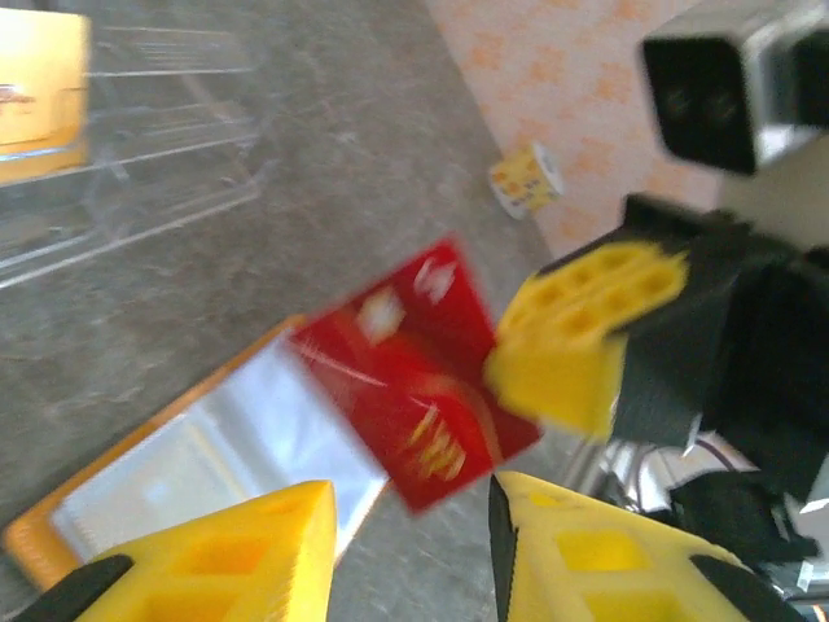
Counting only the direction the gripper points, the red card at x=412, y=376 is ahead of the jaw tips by six centimetres.
